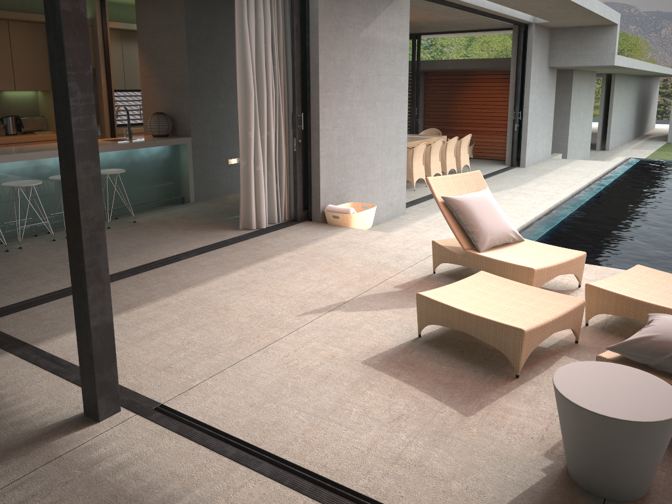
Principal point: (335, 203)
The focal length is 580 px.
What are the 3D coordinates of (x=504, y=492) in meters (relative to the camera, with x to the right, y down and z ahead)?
(0.67, 1.15, 2.31)

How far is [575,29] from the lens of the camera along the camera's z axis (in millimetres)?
13844

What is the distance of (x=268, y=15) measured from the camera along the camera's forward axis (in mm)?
6275

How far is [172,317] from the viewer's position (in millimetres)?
4066

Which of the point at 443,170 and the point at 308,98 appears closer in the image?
the point at 308,98

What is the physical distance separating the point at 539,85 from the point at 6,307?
12578mm

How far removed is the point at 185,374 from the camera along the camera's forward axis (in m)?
3.27

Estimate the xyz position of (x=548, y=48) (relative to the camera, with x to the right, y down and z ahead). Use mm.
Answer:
(5220, -3785, 14215)

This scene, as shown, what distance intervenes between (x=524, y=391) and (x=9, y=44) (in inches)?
316

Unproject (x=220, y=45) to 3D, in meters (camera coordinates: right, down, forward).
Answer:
(-1.62, -2.22, 8.17)

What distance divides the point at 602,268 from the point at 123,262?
4.31 metres

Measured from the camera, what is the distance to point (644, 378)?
2405mm

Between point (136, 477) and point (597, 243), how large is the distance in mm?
6218

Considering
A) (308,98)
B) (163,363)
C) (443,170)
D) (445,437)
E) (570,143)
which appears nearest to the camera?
(445,437)

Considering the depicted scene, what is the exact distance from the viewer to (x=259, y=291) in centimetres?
460

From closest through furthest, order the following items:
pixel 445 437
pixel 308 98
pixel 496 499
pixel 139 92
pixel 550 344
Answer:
pixel 496 499 < pixel 445 437 < pixel 550 344 < pixel 308 98 < pixel 139 92

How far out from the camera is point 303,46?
6626 mm

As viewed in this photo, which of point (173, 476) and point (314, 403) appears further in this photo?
point (314, 403)

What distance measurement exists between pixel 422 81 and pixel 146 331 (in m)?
16.9

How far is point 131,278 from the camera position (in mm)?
4911

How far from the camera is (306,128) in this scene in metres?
6.83

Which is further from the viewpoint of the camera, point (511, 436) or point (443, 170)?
point (443, 170)

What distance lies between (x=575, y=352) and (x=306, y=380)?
165 centimetres
